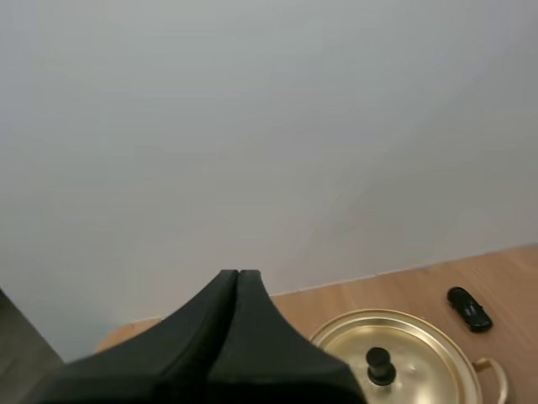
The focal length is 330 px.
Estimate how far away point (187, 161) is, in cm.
43.7
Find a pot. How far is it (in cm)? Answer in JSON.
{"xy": [402, 359], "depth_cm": 32.9}
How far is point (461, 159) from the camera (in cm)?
45.8
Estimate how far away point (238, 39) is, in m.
0.374
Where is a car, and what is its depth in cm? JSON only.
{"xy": [462, 302], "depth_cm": 43.6}
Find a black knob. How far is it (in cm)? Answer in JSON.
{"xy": [382, 370], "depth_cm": 30.5}
